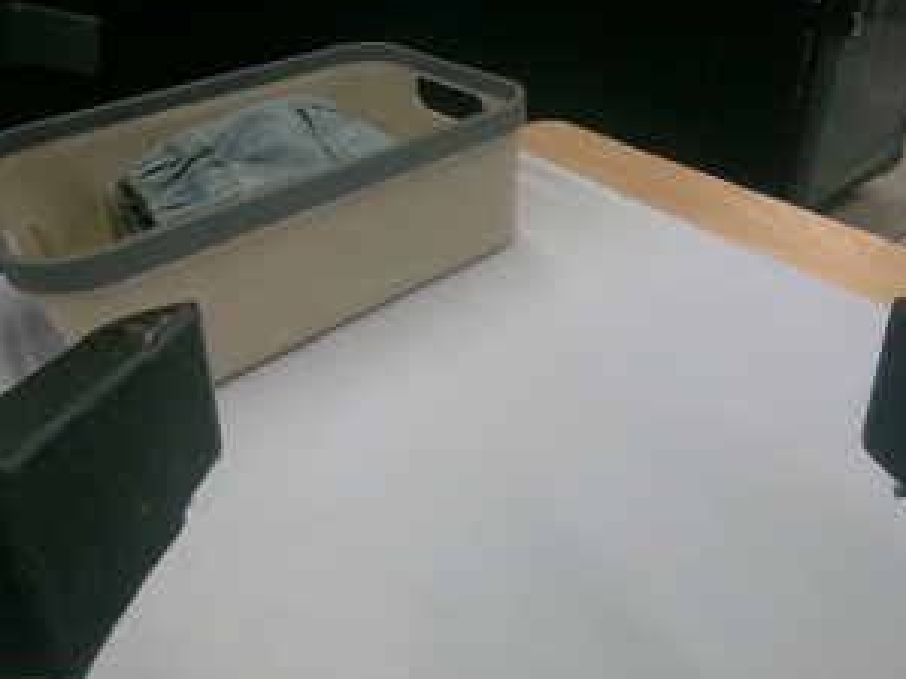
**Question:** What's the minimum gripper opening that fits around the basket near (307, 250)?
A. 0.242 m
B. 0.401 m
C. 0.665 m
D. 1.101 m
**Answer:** A

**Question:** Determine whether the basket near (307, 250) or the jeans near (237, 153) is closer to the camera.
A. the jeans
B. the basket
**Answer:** B

